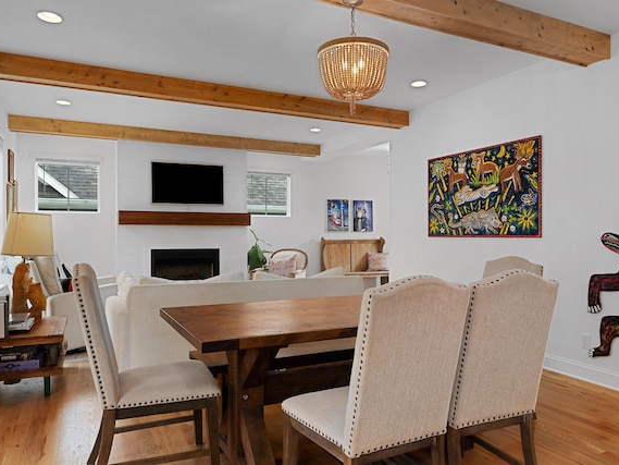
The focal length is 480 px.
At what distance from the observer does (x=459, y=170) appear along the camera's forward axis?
15.7 feet

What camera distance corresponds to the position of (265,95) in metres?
4.85

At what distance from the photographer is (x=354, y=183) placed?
893cm

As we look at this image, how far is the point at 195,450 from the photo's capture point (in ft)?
7.37

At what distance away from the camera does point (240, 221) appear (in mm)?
7453

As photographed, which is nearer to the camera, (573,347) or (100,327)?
(100,327)

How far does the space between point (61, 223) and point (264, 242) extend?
10.2 ft

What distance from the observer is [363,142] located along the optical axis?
671 centimetres

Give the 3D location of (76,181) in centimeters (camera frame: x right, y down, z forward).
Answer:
(-341, -75, 704)

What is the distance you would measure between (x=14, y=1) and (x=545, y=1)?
10.8 ft

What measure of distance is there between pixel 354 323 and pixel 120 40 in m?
2.82

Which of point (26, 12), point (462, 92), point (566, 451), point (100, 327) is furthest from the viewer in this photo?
point (462, 92)

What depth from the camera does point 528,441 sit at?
2031 mm

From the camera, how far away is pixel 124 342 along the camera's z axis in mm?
3258

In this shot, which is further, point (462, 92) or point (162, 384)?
point (462, 92)

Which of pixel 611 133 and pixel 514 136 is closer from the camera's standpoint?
pixel 611 133

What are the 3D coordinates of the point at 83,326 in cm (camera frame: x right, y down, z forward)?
(-88, 36, 186)

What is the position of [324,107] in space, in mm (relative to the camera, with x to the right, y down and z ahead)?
(165, -1350, 5142)

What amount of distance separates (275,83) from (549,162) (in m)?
2.56

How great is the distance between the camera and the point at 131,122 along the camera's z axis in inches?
248

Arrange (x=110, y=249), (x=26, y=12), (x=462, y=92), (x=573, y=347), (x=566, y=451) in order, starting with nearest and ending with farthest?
(x=566, y=451) < (x=26, y=12) < (x=573, y=347) < (x=462, y=92) < (x=110, y=249)

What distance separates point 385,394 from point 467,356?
414mm

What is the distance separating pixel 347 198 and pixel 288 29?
5.60 metres
